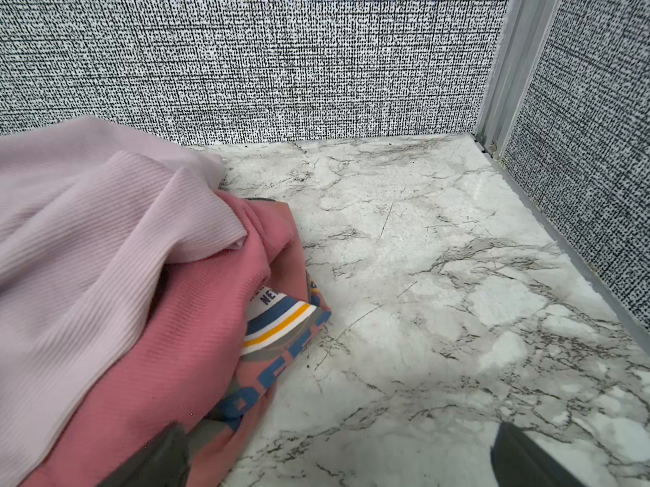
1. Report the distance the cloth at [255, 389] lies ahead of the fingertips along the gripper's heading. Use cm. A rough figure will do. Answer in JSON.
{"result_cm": 5}
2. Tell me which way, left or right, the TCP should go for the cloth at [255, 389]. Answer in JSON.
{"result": "left"}
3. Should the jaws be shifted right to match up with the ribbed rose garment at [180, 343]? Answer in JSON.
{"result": false}
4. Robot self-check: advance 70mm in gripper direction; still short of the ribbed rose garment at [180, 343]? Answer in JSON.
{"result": false}
